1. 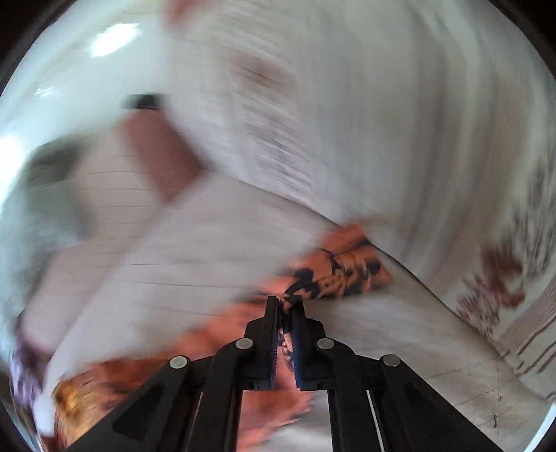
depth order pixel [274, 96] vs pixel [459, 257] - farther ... pixel [274, 96]
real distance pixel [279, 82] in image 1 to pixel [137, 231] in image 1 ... 386mm
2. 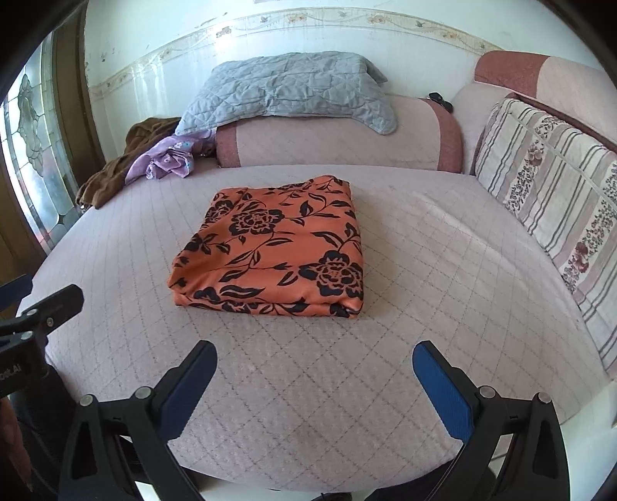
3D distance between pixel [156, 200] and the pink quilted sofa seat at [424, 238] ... 640mm
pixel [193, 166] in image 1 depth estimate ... 410mm
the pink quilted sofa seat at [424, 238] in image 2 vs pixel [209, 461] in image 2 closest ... pixel [209, 461] in image 2
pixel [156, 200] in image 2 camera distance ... 521mm
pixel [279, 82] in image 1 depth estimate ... 165mm
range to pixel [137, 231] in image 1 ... 374mm
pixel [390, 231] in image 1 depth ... 195mm
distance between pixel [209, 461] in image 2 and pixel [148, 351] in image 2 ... 151mm
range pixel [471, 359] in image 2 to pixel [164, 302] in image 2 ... 399mm
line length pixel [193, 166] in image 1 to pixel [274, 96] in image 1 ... 288mm
